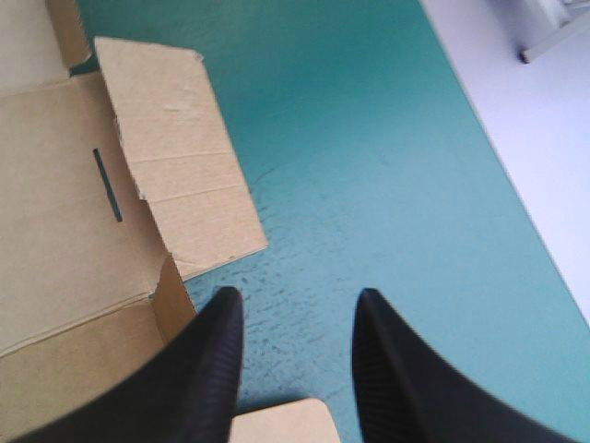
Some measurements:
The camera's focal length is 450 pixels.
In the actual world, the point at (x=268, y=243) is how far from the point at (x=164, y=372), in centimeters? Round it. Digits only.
31
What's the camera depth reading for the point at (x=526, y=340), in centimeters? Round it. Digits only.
47
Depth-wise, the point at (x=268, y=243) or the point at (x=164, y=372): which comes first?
point at (x=164, y=372)
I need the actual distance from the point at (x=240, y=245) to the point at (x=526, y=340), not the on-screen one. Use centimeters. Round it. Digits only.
32
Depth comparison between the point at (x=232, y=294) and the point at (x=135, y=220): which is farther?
point at (x=135, y=220)
